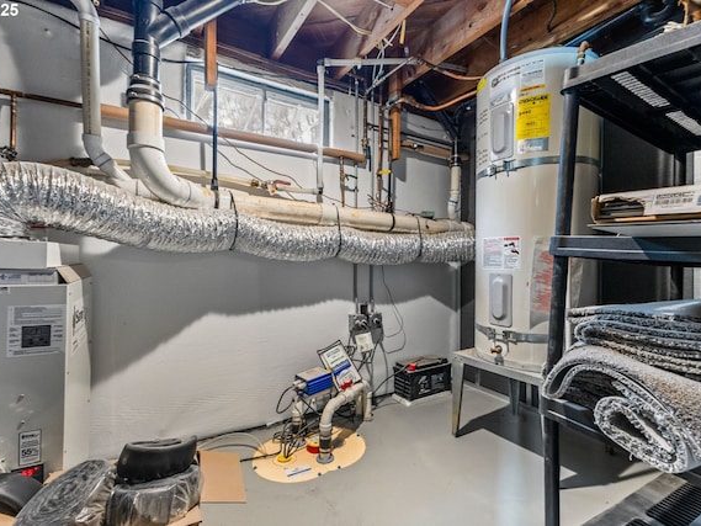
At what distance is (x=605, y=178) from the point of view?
213cm

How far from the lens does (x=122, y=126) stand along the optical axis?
1.88 m

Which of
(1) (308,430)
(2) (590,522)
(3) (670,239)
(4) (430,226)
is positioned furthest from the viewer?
(4) (430,226)

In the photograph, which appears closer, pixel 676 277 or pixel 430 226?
pixel 676 277

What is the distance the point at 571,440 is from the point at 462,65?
2.71m

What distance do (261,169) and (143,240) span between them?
0.92 meters

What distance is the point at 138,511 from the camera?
4.17 feet

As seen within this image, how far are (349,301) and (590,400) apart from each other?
1.92m

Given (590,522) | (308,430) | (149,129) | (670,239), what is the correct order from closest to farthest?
(670,239) < (590,522) < (149,129) < (308,430)

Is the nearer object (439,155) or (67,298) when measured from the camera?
(67,298)

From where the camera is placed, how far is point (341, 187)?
254 cm

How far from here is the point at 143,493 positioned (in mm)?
1292

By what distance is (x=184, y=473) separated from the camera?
145 centimetres

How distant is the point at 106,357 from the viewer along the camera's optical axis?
184cm

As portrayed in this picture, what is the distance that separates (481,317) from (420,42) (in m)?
1.93

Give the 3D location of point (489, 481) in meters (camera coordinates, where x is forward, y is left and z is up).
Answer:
(1.70, -0.70, -1.10)

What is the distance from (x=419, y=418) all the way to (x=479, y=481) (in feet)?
2.22

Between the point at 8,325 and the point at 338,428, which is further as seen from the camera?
the point at 338,428

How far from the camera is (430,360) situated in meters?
2.80

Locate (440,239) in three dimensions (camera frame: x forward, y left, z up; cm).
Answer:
(256, -68, 18)

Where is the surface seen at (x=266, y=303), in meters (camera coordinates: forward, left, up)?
(2.28, 0.56, -0.27)

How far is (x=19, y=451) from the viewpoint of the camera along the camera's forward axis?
1290 millimetres

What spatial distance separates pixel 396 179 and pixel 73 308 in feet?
7.38
